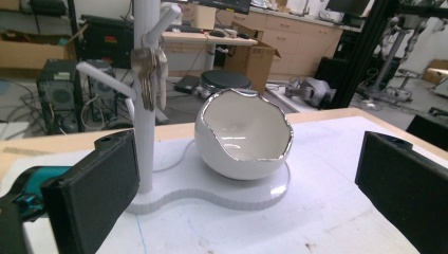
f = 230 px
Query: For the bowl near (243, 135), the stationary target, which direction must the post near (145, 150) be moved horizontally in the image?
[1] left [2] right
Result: [2] right
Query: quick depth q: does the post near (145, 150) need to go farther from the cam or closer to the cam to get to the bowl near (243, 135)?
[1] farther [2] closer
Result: [1] farther
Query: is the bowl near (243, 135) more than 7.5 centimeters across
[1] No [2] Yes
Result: [2] Yes
